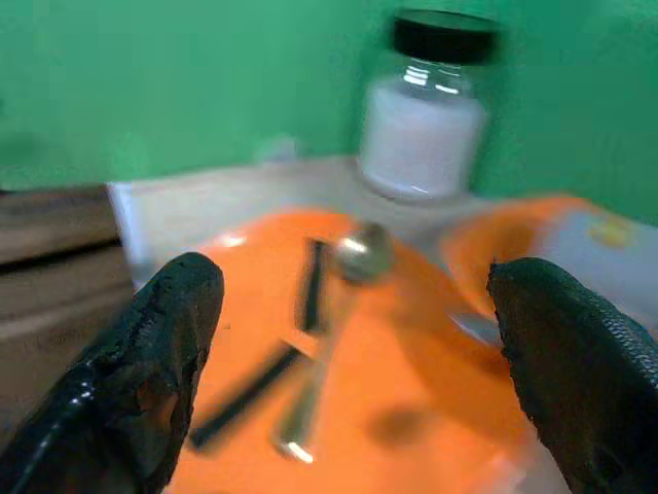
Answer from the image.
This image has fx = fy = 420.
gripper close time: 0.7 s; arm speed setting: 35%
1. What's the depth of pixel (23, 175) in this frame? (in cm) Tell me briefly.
Close to 37.2 cm.
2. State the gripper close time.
The gripper close time is 0.7 s.
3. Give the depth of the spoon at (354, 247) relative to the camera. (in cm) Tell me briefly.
30.8 cm, roughly.
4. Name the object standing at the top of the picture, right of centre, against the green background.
It is a clear jar with a black lid and pale contents.
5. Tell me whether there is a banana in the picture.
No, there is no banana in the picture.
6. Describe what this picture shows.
Between two dark gripper fingers, a spoon and two black strip-like objects lie on a bright orange plate, with a black-lidded jar behind them against a green background.
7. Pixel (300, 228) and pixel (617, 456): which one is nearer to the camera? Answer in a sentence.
It looks like pixel (617, 456) is nearer.
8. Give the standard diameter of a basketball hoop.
18 inches (about 46 cm)
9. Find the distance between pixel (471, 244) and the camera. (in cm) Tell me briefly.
Around 27.8 cm.
